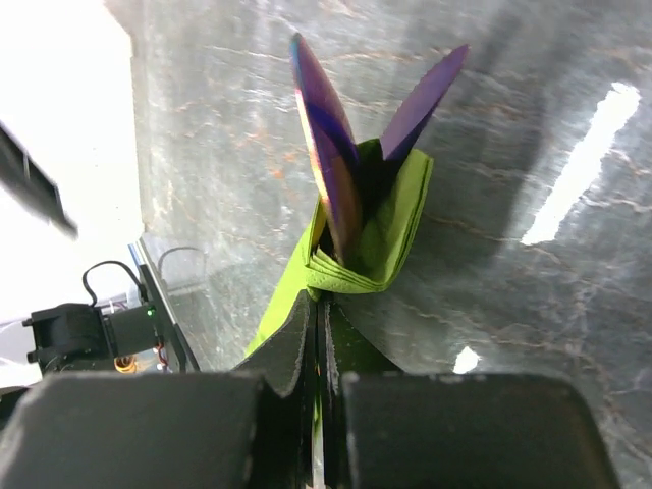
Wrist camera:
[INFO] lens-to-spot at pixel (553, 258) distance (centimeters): 10.0
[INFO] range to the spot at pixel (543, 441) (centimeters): 3.1
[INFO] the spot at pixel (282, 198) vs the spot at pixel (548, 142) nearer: spot at pixel (548, 142)
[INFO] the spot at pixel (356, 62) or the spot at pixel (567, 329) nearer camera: spot at pixel (567, 329)
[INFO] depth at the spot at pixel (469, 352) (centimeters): 12.7
